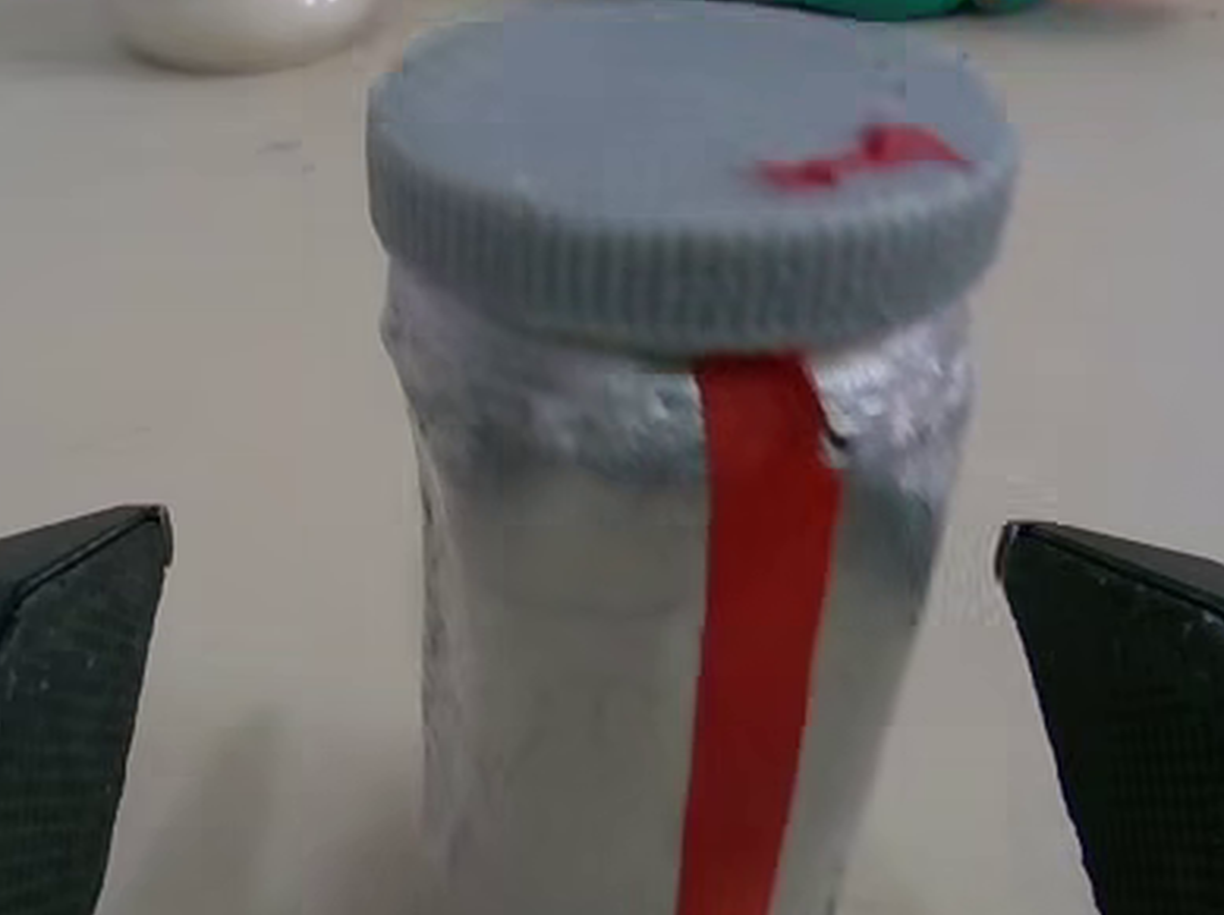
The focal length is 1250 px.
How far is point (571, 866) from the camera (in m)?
0.11
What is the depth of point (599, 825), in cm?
10.2
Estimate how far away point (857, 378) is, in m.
0.08
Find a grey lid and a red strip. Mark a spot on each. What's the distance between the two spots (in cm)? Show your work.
Grey lid: pixel (571, 146), depth ≈ 7.9 cm
Red strip: pixel (772, 476), depth ≈ 7.9 cm
Offset in the image plane ≈ 2.5 cm
Depth offset = 7.9 − 7.9 = 0.0 cm
Distance = √(offset in the image plane² + depth offset²) = √(2.5² + 0.0²) = 2.5 cm
